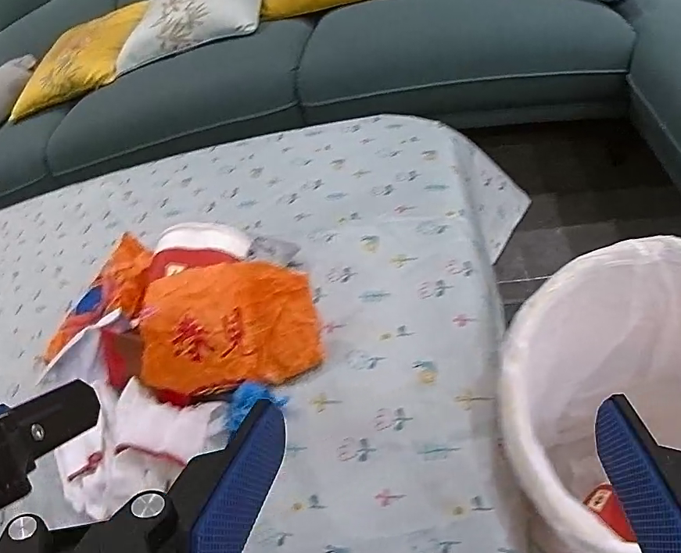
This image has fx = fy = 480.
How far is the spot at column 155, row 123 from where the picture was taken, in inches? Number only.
38.6
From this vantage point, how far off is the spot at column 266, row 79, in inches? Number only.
36.9
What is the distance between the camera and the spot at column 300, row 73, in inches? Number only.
36.4
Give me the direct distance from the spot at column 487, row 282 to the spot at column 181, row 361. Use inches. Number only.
9.2
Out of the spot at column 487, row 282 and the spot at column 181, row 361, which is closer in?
spot at column 181, row 361
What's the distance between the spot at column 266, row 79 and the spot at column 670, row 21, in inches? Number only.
33.5
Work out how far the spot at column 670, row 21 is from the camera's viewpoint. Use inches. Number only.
28.4
